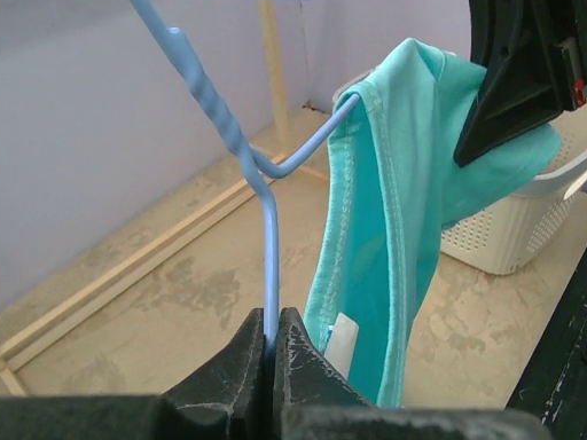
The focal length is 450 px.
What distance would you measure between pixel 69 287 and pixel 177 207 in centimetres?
23.9

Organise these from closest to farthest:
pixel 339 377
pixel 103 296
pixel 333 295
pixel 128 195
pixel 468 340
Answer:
pixel 339 377, pixel 333 295, pixel 468 340, pixel 103 296, pixel 128 195

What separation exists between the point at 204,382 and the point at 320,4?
3.377ft

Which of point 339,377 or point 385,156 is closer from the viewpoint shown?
point 339,377

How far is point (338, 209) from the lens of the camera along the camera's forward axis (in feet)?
0.66

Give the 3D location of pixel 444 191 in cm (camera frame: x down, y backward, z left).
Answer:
(-2.1, -33.6, -11.4)

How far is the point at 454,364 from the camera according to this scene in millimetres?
560

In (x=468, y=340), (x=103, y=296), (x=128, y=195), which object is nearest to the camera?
(x=468, y=340)

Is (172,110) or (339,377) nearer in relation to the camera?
(339,377)

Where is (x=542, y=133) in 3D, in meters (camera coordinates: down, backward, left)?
(-0.064, -0.330, -0.186)

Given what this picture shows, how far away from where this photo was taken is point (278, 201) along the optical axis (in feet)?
2.79

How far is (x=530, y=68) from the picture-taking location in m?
0.30

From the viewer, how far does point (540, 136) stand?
331 millimetres

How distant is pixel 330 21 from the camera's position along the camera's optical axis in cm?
99.0

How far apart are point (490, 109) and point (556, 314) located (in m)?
0.42

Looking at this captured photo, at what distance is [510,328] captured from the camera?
0.59 metres

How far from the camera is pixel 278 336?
4.57 inches

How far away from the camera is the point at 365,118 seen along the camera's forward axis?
8.22 inches

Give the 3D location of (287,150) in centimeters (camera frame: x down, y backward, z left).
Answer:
(-13.5, -88.6, 1.2)

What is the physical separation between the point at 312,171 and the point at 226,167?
19.8cm

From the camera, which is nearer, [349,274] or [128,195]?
[349,274]

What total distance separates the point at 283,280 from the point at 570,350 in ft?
1.33

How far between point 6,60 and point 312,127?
2.007ft
